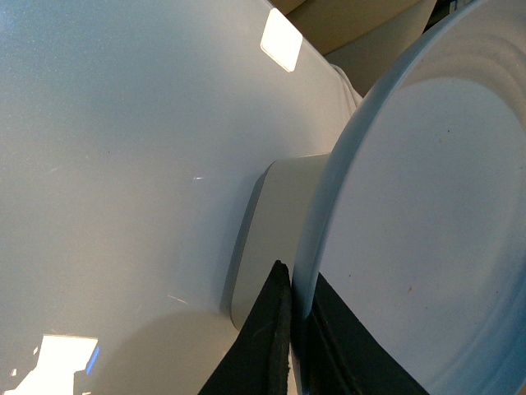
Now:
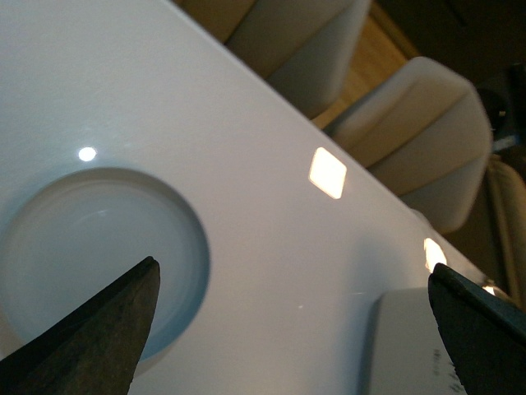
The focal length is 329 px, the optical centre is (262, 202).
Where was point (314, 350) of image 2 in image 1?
[169, 227]
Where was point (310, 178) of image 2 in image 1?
out of view
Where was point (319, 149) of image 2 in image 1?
out of view
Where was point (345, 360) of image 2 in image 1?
[216, 236]
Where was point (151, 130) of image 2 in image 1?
out of view
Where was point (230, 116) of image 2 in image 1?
out of view
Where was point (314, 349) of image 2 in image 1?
[169, 225]
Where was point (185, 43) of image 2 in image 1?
out of view
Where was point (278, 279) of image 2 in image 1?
[111, 137]
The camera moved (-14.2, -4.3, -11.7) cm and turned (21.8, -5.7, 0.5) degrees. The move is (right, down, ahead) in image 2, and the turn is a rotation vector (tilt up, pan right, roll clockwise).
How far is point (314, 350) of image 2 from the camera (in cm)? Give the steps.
Match in image 1: (169, 227)
Lens distortion: small
With the camera's turn undone = (169, 227) rotated by (-21.8, 5.7, -0.5) degrees = (197, 362)
Disparity in x = 197 - 314 = -117 px
Pixels from centre = 197 - 262 = -65 px
Depth = (focal length * move right - pixels from centre * move ahead) / disparity = (329 * (-14.2) - (-65) * (-11.7)) / (-117) = (-4671.8 - 760.5) / (-117) = -5432.3 / (-117) = 46.4 cm
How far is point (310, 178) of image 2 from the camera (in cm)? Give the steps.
Match in image 1: out of view, so can't triangulate
Depth by eye ~ 58.2 cm
